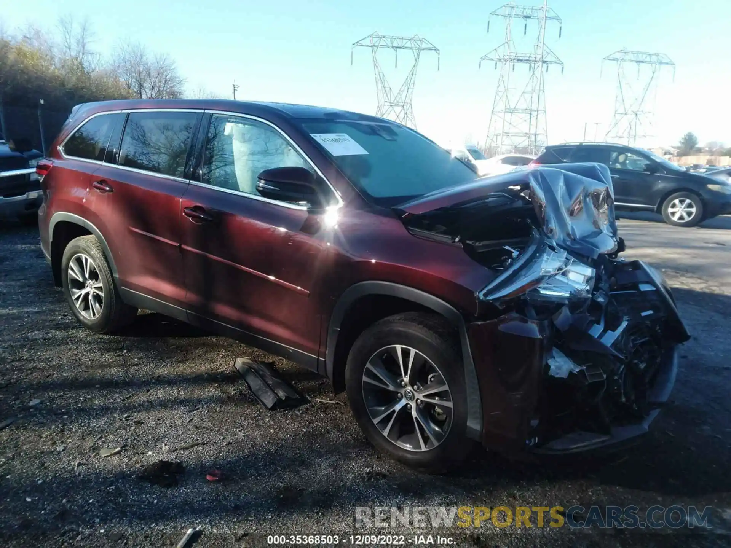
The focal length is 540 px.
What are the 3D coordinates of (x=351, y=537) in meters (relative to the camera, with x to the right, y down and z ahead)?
(-0.06, 1.15, 2.34)

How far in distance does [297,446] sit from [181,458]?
2.03 ft

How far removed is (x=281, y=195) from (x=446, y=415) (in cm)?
149

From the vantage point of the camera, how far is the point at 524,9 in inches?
2274

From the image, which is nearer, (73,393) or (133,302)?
(73,393)

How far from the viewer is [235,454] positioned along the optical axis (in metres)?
2.90

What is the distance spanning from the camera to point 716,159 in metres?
61.0

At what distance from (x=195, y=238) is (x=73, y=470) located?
1535mm

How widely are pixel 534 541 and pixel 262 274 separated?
2.02 metres

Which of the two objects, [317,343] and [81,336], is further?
[81,336]

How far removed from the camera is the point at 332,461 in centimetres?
287

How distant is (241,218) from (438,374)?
5.11ft

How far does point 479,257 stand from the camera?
259cm

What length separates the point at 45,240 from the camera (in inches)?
185

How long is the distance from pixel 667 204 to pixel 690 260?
509 centimetres

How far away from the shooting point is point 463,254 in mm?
2576

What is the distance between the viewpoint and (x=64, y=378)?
368 centimetres

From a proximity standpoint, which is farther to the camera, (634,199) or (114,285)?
(634,199)

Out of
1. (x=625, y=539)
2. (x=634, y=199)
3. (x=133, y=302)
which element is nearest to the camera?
(x=625, y=539)

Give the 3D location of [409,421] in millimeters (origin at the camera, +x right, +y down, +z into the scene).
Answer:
(230, 777, 2834)

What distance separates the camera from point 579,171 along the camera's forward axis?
139 inches

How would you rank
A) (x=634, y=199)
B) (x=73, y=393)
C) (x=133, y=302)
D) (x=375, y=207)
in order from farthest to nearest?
(x=634, y=199)
(x=133, y=302)
(x=73, y=393)
(x=375, y=207)

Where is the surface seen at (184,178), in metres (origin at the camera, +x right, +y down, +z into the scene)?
(-1.26, -0.66, 3.71)
